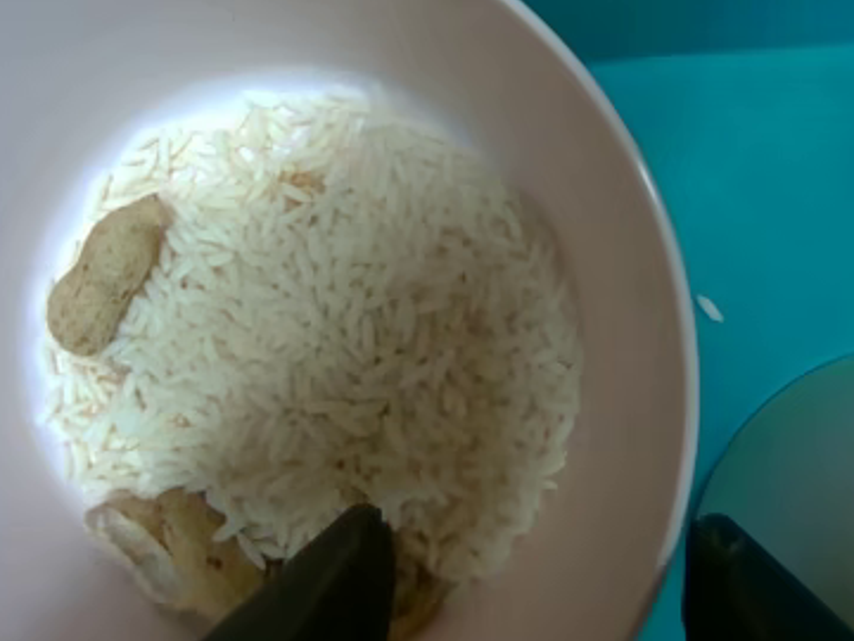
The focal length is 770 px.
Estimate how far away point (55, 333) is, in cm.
12.4
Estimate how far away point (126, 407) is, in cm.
12.6
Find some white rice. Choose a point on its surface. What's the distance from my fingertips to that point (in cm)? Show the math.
Where the fingertips would meet: pixel (534, 546), depth ≈ 9.5 cm
White rice: pixel (335, 369), depth ≈ 12.3 cm
Forward = object depth − fingertip depth = 12.3 − 9.5 = 2.8 cm
Right of the fingertips ≈ -3.2 cm
Down from the fingertips ≈ -1.8 cm
Distance = √(forward² + right² + down²) = √(2.8² + (-3.2)² + (-1.8)²) = 4.6 cm
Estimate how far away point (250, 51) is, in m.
0.12
